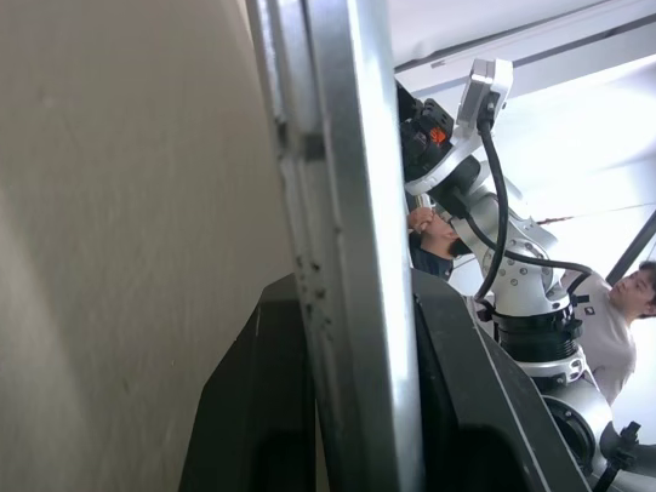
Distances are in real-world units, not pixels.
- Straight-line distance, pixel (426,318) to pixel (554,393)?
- roughly 354 millimetres
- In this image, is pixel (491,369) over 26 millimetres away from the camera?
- yes
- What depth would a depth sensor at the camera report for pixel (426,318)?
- roughly 71 millimetres
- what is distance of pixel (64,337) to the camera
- roughly 78 millimetres
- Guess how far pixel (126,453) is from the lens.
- roughly 83 millimetres
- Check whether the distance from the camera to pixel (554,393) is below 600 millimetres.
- yes
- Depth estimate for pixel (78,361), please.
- roughly 79 millimetres
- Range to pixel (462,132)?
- roughly 343 millimetres
